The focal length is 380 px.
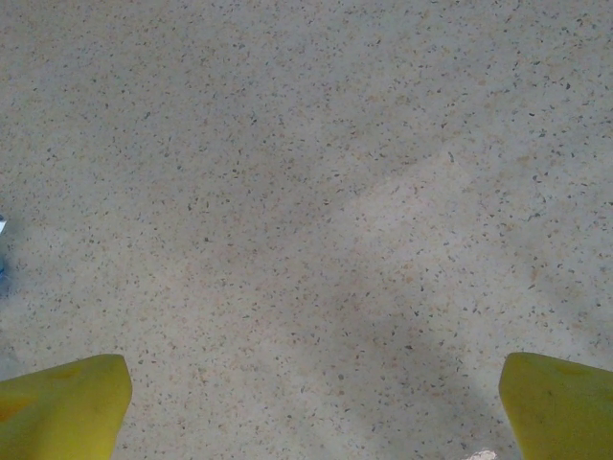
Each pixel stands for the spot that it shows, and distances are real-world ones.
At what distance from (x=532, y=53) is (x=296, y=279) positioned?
0.742ft

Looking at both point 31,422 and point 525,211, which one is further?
point 525,211

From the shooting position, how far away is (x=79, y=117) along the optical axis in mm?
347

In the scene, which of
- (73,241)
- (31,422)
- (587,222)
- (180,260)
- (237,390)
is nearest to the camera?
(31,422)

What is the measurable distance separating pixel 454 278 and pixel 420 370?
0.06m

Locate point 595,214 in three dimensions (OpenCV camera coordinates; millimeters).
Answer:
(179, -12, 231)

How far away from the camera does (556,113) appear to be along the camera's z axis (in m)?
0.24

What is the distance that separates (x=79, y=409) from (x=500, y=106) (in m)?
0.28

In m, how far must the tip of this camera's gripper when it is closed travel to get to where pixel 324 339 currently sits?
0.17

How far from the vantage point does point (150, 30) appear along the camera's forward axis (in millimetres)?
340

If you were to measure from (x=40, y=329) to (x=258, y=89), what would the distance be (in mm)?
280

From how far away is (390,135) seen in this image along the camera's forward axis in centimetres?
27.1

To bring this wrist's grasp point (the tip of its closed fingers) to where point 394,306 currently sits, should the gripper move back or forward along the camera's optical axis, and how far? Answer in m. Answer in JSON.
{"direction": "forward", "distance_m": 0.161}

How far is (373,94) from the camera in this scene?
27.9cm

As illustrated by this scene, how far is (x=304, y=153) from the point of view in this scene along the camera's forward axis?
0.29 meters

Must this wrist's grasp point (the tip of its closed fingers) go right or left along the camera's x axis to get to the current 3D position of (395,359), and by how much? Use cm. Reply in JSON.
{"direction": "right", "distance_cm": 5.7}

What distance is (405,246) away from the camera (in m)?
0.26

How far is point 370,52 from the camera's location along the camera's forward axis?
284 mm

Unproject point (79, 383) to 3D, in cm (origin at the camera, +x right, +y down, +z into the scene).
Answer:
(-4.6, 3.0, 7.5)

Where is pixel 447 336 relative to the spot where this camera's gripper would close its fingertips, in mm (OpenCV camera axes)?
(90, 32, 150)

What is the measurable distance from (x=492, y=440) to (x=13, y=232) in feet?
1.40

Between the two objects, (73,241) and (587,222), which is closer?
(587,222)

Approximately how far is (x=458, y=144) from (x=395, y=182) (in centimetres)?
5.0

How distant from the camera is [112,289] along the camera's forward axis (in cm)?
31.2

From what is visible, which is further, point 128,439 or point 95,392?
point 128,439

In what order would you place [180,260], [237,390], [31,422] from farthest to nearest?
[180,260], [237,390], [31,422]

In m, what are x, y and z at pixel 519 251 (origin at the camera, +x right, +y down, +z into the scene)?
(0.136, 0.011, 0.239)
